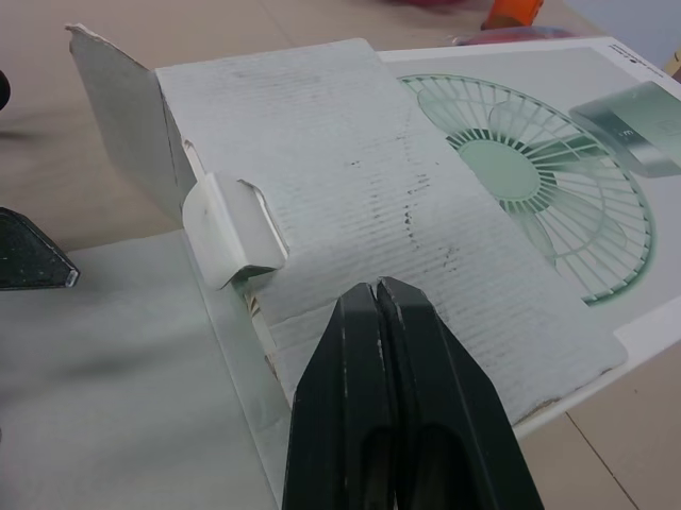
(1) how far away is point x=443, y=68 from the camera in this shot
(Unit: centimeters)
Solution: Approximately 16.8cm
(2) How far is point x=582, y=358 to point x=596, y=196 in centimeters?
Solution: Approximately 6.4cm
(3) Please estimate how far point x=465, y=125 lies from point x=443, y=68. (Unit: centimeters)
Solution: Approximately 3.6cm
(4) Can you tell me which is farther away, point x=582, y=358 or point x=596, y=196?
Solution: Point x=596, y=196
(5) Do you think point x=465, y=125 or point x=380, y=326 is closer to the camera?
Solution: Point x=380, y=326
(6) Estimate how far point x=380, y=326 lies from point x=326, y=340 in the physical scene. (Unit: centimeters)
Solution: Approximately 1.1cm
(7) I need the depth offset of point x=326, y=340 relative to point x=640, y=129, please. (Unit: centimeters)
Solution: Approximately -8.8cm
